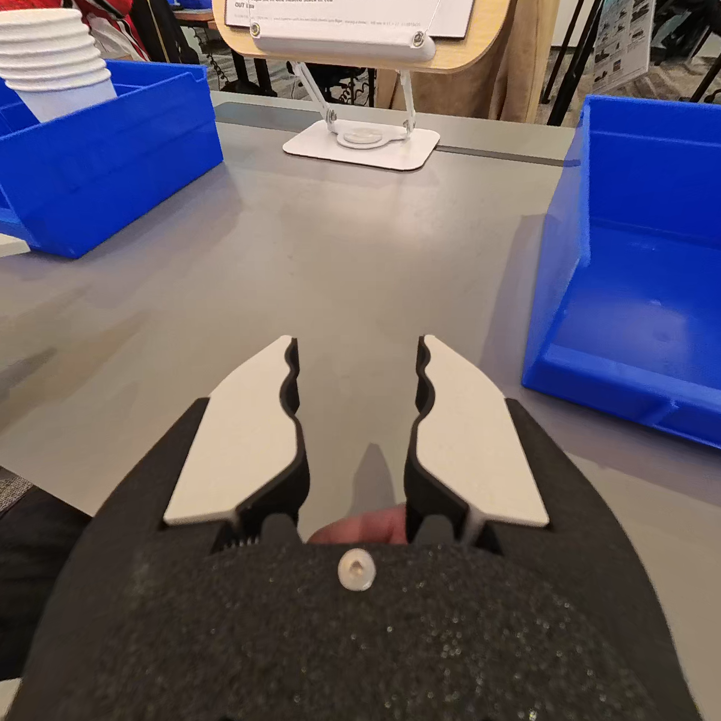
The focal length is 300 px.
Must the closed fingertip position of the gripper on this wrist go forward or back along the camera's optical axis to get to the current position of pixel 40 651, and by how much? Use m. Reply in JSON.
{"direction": "back", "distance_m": 0.100}

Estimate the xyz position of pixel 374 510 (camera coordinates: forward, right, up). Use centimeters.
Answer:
(16.5, 0.7, -8.2)

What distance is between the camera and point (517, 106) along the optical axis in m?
1.191

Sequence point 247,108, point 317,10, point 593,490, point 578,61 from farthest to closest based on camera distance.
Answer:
point 578,61 > point 247,108 > point 317,10 > point 593,490

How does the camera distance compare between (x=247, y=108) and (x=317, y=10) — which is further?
(x=247, y=108)

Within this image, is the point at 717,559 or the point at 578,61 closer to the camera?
the point at 717,559

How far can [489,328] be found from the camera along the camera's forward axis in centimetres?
24.6

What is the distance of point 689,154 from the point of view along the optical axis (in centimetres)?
27.7

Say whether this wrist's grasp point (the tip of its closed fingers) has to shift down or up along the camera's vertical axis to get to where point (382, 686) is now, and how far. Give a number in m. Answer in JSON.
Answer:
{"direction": "down", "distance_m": 0.051}

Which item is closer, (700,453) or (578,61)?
(700,453)

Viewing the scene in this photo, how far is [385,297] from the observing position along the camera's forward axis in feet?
0.881

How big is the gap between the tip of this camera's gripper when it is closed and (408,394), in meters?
0.080

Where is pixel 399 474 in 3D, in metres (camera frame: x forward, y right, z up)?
(0.176, 0.023, -0.066)

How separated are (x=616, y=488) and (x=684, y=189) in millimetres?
317

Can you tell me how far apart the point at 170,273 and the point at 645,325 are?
419 millimetres

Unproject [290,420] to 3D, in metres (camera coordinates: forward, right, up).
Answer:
(0.083, -0.019, -0.016)

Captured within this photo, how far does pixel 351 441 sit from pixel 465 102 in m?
1.675

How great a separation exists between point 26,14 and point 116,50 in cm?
106.8

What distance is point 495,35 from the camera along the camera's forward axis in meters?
0.305

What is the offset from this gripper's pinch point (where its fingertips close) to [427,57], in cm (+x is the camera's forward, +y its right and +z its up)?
(17.5, 7.1, 31.0)

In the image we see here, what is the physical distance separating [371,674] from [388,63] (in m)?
0.475

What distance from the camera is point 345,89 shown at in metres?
2.621

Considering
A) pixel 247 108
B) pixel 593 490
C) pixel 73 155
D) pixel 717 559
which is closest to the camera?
pixel 593 490

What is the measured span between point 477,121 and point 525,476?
0.690 metres

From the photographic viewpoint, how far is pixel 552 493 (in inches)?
2.56

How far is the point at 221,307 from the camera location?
264mm

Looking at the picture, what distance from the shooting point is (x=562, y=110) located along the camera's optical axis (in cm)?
153.0
